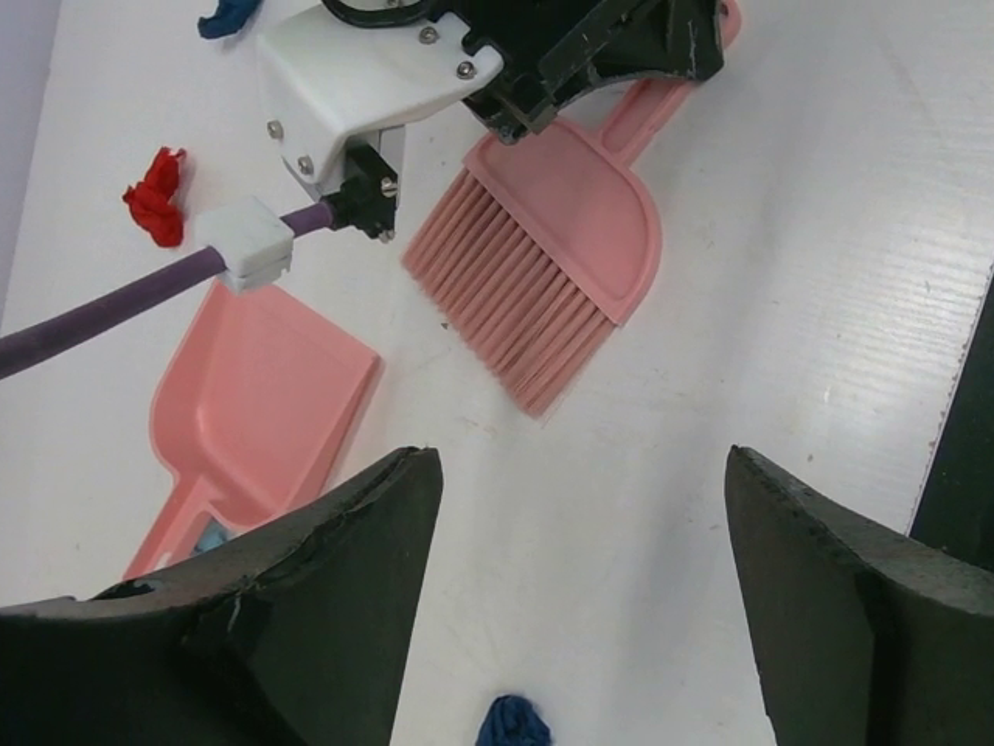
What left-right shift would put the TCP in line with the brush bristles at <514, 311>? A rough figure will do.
Left: 0.03 m.

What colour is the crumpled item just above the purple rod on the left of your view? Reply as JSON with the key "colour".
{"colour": "red"}

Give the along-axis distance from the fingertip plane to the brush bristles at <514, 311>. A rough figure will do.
0.16 m.

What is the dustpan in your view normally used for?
Collecting swept-up dirt

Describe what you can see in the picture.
A robot arm's black gripper holds a small brush by its handle above a white surface, with a matching dustpan and a few crumpled bits of coloured material nearby, while your own dark gripper fingers show at the bottom.

